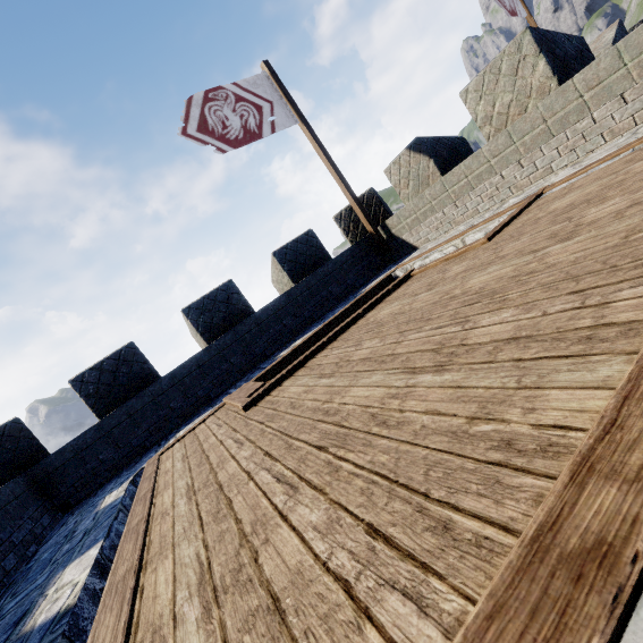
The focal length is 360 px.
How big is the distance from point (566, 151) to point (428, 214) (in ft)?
9.58

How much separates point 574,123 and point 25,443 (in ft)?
34.8

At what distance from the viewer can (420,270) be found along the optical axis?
5.39 metres

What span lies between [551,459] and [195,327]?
784 cm

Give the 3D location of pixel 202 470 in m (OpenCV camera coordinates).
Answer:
(-1.08, 1.35, 3.27)

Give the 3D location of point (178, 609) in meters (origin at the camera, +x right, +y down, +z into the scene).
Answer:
(-0.60, 1.22, 1.51)

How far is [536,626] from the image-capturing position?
650mm

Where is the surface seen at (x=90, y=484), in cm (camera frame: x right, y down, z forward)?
(-426, 302, 664)

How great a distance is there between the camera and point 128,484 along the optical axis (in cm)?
513

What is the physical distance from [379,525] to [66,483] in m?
7.51

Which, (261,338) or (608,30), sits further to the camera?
(608,30)

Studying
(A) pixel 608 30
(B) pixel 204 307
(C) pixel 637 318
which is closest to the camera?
(C) pixel 637 318

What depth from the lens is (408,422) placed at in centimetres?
169

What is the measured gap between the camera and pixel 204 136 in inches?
312

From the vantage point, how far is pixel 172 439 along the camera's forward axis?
20.7 ft

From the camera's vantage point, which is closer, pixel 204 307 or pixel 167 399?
pixel 167 399

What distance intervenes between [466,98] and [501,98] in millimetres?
628

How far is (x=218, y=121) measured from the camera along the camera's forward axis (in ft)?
26.7

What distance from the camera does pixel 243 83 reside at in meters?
8.58

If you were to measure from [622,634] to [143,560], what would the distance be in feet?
8.25

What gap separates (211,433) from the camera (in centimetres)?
457

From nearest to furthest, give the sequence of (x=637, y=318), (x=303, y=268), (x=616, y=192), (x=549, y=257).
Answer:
1. (x=637, y=318)
2. (x=549, y=257)
3. (x=616, y=192)
4. (x=303, y=268)

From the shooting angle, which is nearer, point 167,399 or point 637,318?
point 637,318
